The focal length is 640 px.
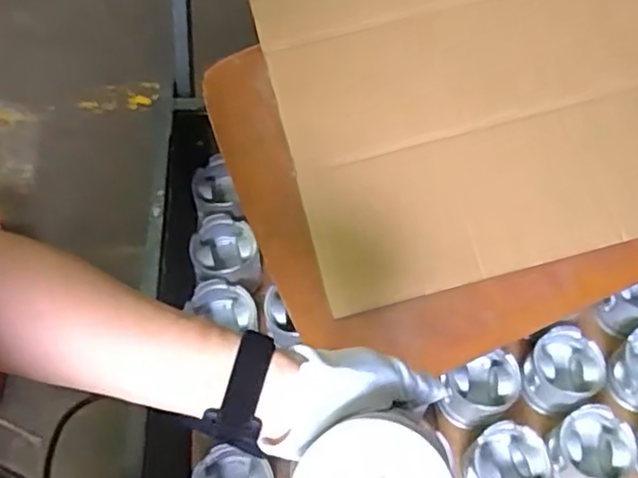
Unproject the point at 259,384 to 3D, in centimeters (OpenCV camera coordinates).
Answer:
(-3.5, 8.6, 38.1)

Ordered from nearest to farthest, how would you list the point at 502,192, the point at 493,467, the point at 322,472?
the point at 322,472 → the point at 493,467 → the point at 502,192

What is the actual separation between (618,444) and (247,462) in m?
0.440

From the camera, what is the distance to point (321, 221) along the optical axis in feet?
2.665

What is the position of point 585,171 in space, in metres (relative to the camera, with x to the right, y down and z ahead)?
(0.344, -0.087, 0.808)

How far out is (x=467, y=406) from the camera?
765mm

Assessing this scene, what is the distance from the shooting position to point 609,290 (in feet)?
2.547

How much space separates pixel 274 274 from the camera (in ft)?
2.743

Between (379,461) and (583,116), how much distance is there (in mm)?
637

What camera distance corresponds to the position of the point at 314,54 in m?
0.876

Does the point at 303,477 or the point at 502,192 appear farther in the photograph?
the point at 502,192

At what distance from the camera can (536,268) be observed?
0.781 m

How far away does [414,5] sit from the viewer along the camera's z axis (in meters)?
0.864

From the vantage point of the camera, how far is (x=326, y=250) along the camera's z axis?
0.806m

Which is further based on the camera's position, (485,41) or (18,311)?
(485,41)

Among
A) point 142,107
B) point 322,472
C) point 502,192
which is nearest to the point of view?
point 322,472

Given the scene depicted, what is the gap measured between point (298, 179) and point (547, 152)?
326 millimetres

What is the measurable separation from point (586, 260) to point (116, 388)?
605 mm

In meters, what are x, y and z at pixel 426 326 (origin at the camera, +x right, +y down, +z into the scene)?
(0.131, 0.107, 0.775)

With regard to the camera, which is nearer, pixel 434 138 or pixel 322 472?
pixel 322 472

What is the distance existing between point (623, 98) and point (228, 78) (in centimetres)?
52.3

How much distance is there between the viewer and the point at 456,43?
86.0 centimetres

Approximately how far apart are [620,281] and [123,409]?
0.896 metres
